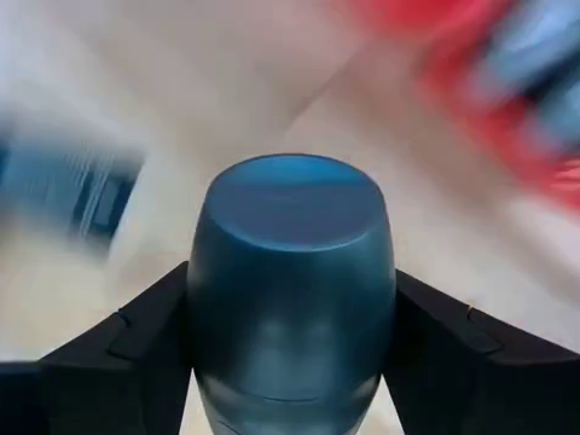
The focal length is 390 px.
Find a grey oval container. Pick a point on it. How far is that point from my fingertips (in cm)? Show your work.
Where the fingertips would meet: pixel (290, 283), depth ≈ 10.9 cm
Grey oval container: pixel (289, 266), depth ≈ 6.9 cm
Ahead = object depth − fingertip depth = 6.9 − 10.9 = -4.0 cm
Right of the fingertips ≈ -0.4 cm
Down from the fingertips ≈ -1.0 cm
Distance = √(ahead² + right² + down²) = √((-4.0)² + (-0.4)² + (-1.0)²) = 4.1 cm
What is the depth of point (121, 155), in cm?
19.5
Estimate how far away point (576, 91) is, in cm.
15.2
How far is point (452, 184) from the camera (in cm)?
20.0
